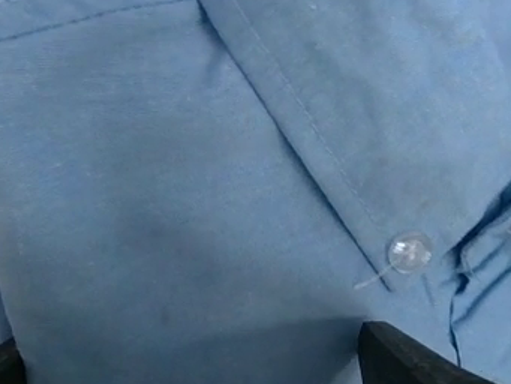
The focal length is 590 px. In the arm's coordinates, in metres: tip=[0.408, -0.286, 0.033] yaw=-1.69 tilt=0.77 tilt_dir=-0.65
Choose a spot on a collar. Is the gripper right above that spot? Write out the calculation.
Collar: pixel (336, 0)
Going straight down, the gripper lands at: (206, 325)
Offset right in the image: about 0.026 m
Offset up in the image: about 0.076 m
Image right, in the arm's axes = (cos(yaw), sin(yaw)) = (cos(-1.69), sin(-1.69)) = (-0.119, -0.993)
Image up, in the arm's axes = (-sin(yaw), cos(yaw)) = (0.993, -0.119)
Move = offset right * image right + offset up * image up = 0.026 * (-0.119, -0.993) + 0.076 * (0.993, -0.119) = (0.072, -0.035) m
Target = tip + move = (0.408, -0.286) + (0.072, -0.035) = (0.480, -0.321) m
Length of the move = sqrt(0.072^2 + (-0.035)^2) = 0.080 m
Lined up (within 0.02 m)? 0.080 >= 0.02, so no
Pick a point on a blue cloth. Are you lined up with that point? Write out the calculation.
Blue cloth: pixel (216, 98)
Going straight down, the gripper lands at: (206, 325)
Offset right in the image: about -0.001 m
Offset up in the image: about 0.055 m
Image right, in the arm's axes = (cos(yaw), sin(yaw)) = (cos(-1.69), sin(-1.69)) = (-0.119, -0.993)
Image up, in the arm's axes = (-sin(yaw), cos(yaw)) = (0.993, -0.119)
Move = offset right * image right + offset up * image up = -0.001 * (-0.119, -0.993) + 0.055 * (0.993, -0.119) = (0.055, -0.006) m
Target = tip + move = (0.408, -0.286) + (0.055, -0.006) = (0.463, -0.292) m
Length of the move = sqrt(0.055^2 + (-0.006)^2) = 0.055 m
Lined up (within 0.02 m)? 0.055 >= 0.02, so no
